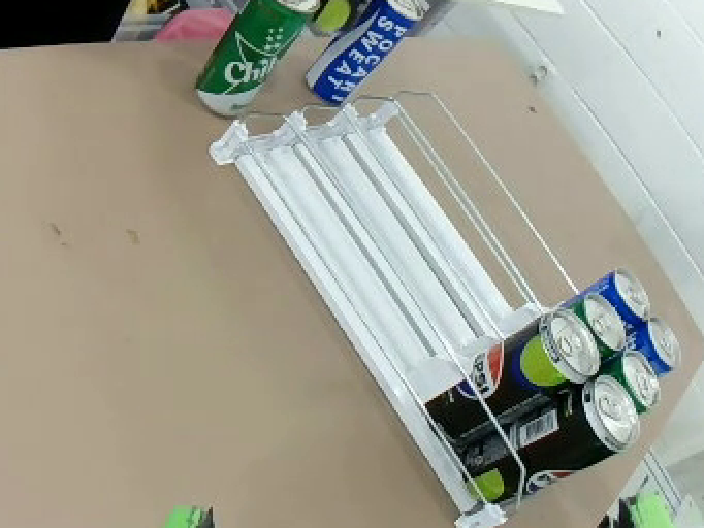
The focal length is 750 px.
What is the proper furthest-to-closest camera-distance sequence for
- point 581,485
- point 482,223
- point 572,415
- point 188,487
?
point 482,223 → point 581,485 → point 572,415 → point 188,487

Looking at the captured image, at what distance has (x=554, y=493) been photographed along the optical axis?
64.4 cm

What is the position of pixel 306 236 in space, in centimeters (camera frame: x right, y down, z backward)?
(-3.7, -2.3, -60.6)

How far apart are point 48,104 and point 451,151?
475 mm

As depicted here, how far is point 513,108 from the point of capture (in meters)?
1.036

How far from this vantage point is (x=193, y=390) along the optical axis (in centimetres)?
47.1

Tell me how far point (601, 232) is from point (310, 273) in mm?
568

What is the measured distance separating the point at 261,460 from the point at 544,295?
1.448 ft

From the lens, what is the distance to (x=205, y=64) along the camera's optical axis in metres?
0.658

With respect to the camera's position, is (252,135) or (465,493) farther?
(252,135)

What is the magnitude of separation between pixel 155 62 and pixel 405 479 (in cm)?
40.3

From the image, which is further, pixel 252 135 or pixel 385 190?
pixel 385 190

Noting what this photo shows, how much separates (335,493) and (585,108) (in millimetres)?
1795

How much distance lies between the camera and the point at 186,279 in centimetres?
51.5

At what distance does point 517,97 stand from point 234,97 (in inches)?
22.78

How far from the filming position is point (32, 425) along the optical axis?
38.9 cm

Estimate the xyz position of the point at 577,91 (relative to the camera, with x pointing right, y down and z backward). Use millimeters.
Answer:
(648, -494, -2049)

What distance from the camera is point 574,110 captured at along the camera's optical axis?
2068 millimetres

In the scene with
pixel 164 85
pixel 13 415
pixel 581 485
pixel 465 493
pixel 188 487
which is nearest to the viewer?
pixel 13 415

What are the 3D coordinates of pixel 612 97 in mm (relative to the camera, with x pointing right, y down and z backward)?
(733, -467, -1987)

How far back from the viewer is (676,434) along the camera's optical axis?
6.827 ft

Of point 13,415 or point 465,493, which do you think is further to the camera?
point 465,493

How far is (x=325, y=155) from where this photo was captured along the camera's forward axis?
2.240ft
